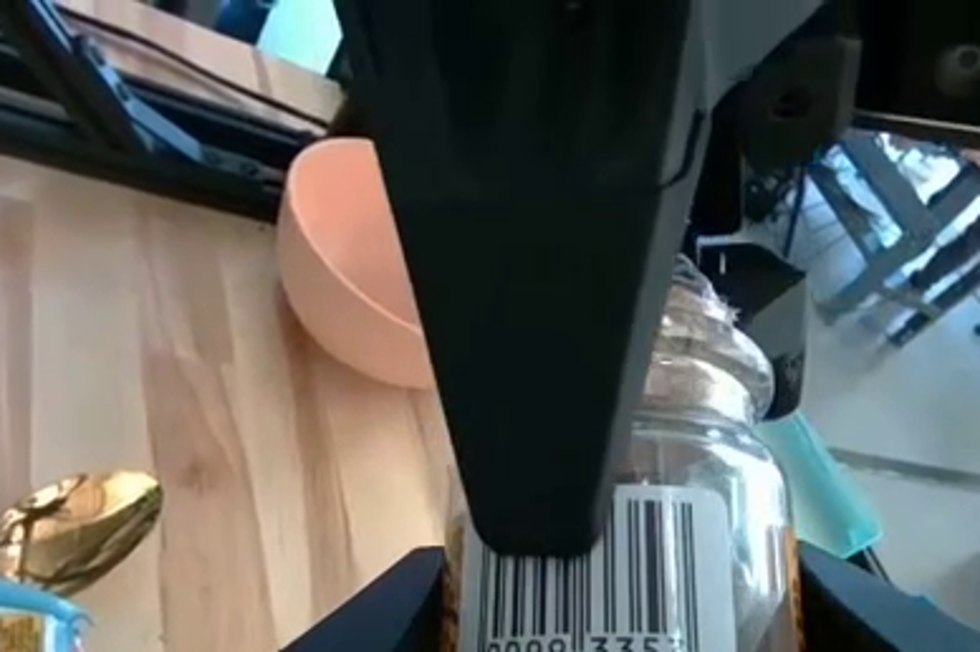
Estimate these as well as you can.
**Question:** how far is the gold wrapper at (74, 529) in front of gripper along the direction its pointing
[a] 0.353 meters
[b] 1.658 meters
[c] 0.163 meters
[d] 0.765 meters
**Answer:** c

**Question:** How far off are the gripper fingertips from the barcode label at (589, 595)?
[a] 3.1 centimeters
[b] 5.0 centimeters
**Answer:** a

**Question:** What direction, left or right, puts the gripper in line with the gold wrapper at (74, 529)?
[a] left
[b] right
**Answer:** a

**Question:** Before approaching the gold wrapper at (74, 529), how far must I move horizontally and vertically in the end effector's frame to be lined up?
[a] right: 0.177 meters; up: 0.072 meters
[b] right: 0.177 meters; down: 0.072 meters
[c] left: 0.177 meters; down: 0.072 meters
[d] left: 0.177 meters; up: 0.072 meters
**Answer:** c

